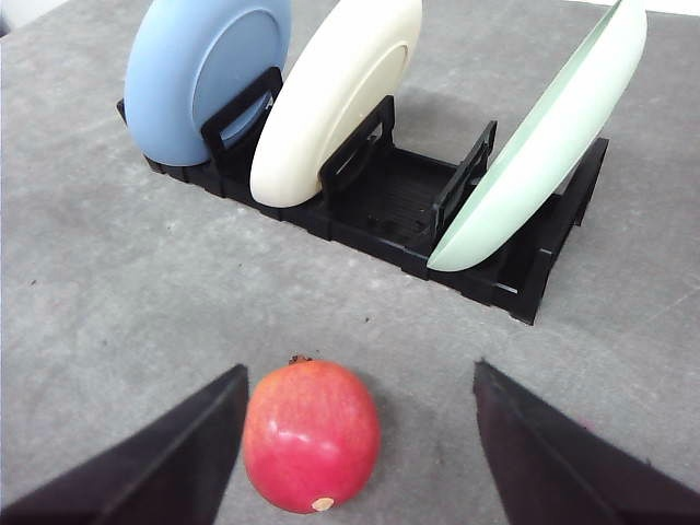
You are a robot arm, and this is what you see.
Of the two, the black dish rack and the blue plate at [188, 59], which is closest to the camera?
blue plate

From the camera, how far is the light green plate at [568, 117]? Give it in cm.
23.0

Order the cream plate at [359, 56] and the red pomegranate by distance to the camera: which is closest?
red pomegranate

